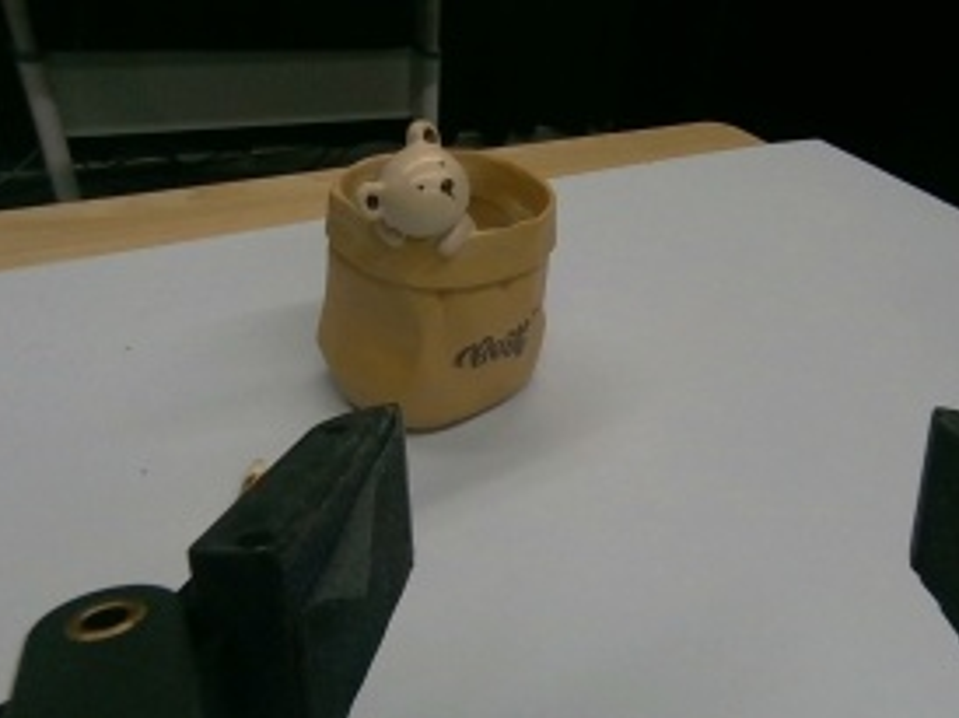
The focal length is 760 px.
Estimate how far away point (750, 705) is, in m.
0.214
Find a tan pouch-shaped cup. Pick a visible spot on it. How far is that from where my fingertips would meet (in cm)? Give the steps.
Where the fingertips would meet: at (653, 471), depth ~ 11.4 cm
Tan pouch-shaped cup: at (439, 316), depth ~ 25.0 cm
Ahead = object depth - fingertip depth = 25.0 - 11.4 = 13.6 cm
Right of the fingertips ~ -5.9 cm
Down from the fingertips ~ -4.2 cm
Straight-line distance = sqrt(ahead**2 + right**2 + down**2) = sqrt(13.6**2 + (-5.9)**2 + (-4.2)**2) = 15.4 cm
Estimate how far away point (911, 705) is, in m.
0.222
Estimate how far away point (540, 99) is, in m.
2.285
